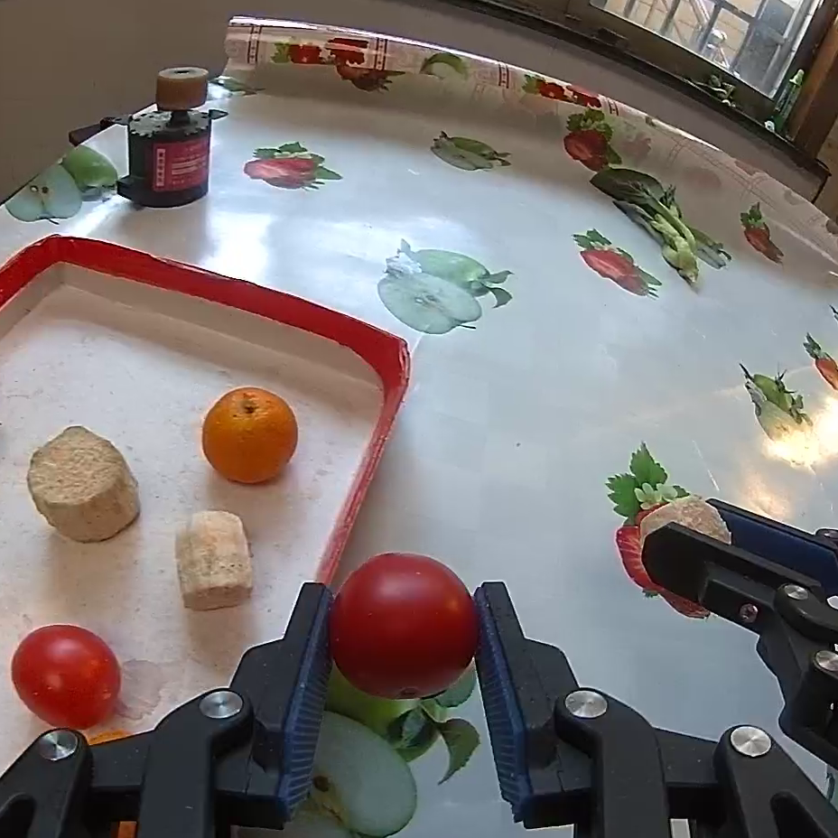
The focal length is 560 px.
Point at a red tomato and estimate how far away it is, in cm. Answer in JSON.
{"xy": [404, 623], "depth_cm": 10.3}
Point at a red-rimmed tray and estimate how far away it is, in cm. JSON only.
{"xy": [370, 454], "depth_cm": 20.8}
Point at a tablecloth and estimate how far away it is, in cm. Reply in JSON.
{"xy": [564, 405], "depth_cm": 28.3}
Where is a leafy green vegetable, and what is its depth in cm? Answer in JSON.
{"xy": [659, 217], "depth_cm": 46.8}
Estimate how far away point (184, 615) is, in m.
0.167
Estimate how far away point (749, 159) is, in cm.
108.3
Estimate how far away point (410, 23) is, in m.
1.014
